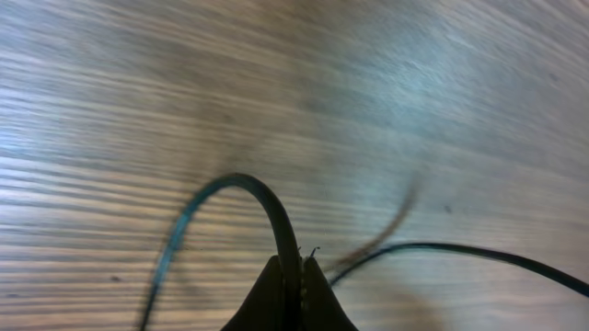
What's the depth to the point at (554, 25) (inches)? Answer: 5.6 inches.
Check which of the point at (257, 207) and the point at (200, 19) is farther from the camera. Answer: The point at (257, 207).
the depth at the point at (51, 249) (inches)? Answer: 5.3 inches.
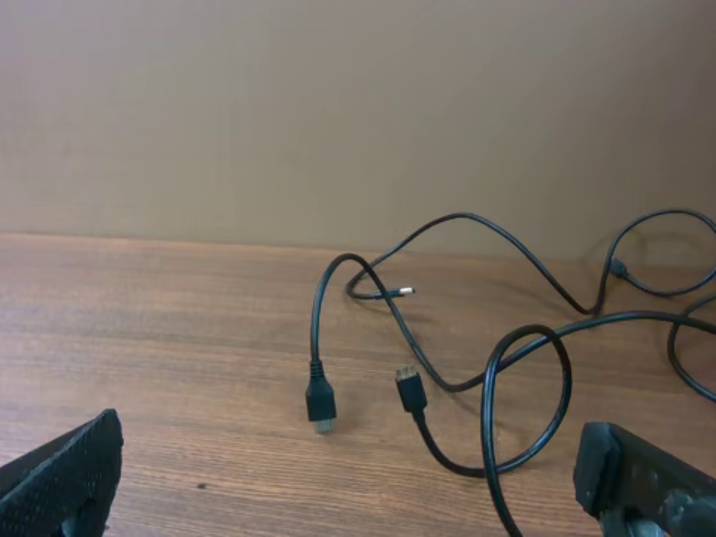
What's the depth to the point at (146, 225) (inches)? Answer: 26.1 inches.
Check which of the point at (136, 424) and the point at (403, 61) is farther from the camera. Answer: The point at (403, 61).
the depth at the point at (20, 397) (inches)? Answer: 14.8 inches.
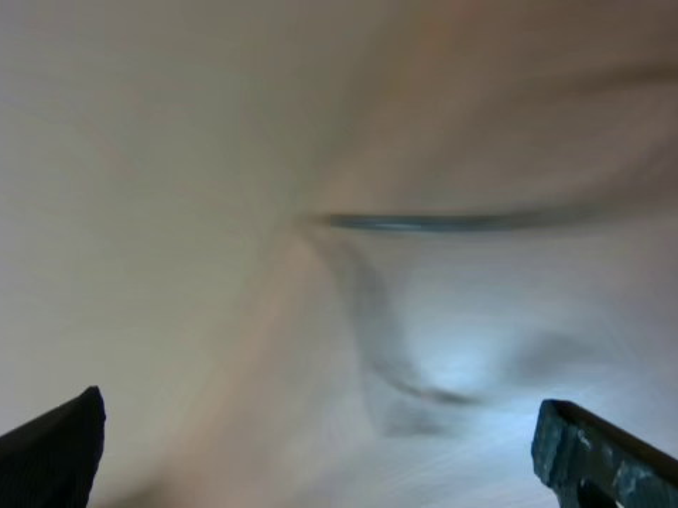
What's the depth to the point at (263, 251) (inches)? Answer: 16.5 inches.
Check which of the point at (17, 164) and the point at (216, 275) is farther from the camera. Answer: The point at (216, 275).
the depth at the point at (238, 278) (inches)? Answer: 17.2 inches.
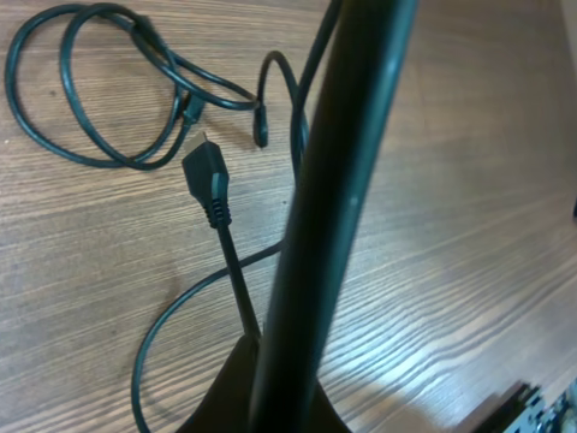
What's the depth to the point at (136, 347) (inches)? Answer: 10.6 inches.
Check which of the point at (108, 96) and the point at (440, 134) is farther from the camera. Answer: The point at (440, 134).
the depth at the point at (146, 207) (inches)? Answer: 11.1 inches.
